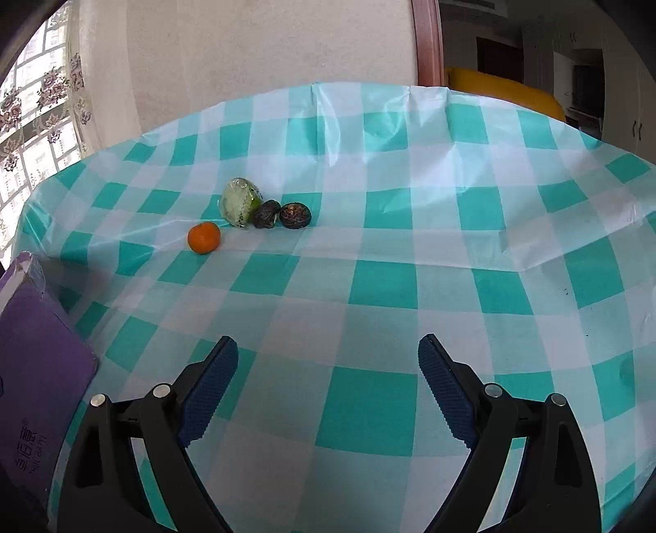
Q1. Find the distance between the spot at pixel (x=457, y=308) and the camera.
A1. ~0.185 m.

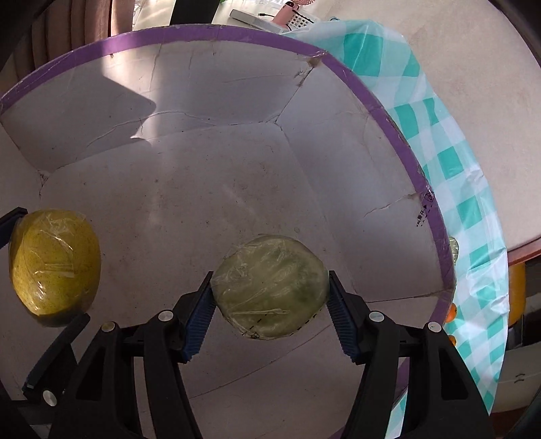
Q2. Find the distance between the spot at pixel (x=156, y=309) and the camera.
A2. ~0.133 m.

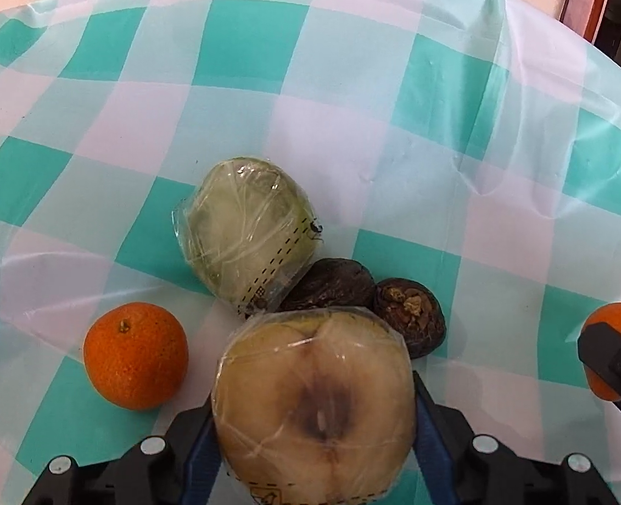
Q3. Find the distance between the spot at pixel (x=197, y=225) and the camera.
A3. ~0.143 m.

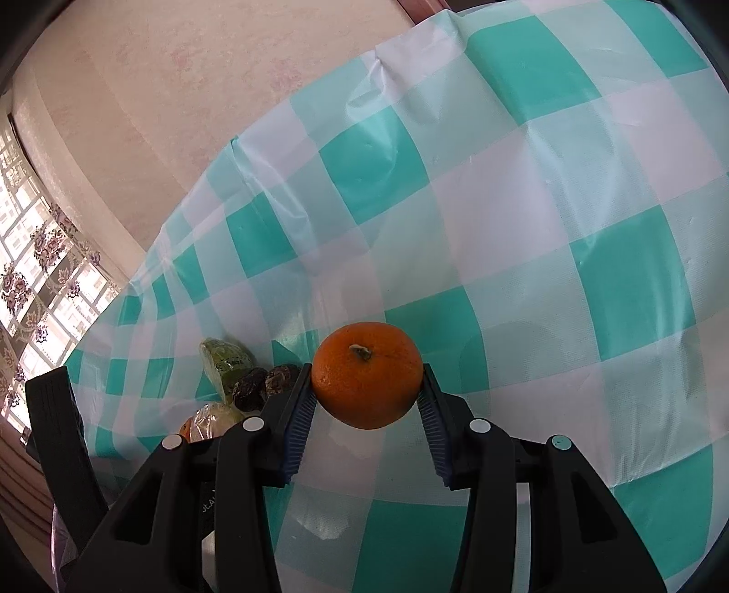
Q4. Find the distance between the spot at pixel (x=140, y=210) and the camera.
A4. ~0.567 m.

